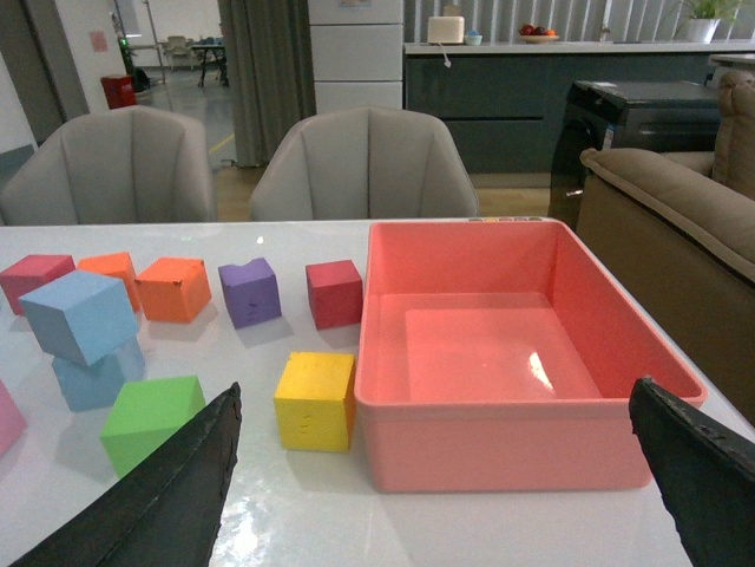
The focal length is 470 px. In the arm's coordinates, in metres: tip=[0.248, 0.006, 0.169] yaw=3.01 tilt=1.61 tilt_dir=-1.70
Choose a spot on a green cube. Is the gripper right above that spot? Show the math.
Green cube: pixel (150, 410)
Going straight down, the gripper lands: below the image
Gap right in the image ≈ -0.197 m
Gap up in the image ≈ 0.207 m
Image right, in the arm's axes = (cos(yaw), sin(yaw)) = (cos(3.01), sin(3.01)) = (-0.991, 0.131)
Image up, in the arm's axes = (-sin(yaw), cos(yaw)) = (-0.131, -0.991)
Move = gap right × image right + gap up × image up = -0.197 × (-0.991, 0.131) + 0.207 × (-0.131, -0.991) = (0.168, -0.231) m
Goal = tip + move = (0.248, 0.006) + (0.168, -0.231) = (0.416, -0.225) m
Length of the move = √(0.168² + (-0.231)²) = 0.286 m
Lined up (within 0.02 m)? 0.286 ≥ 0.02, so no
